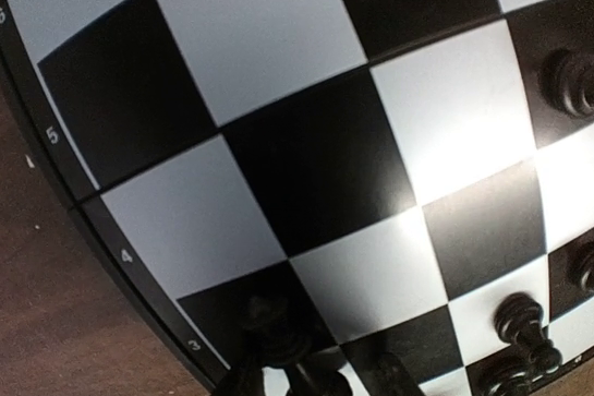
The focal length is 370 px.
to point at the black pawn at (519, 314) how must the gripper move in left right and up down
A: left: 5.6cm and up: 1.6cm
B: right: 5.6cm and up: 1.6cm
=> B: right: 5.6cm and up: 1.6cm
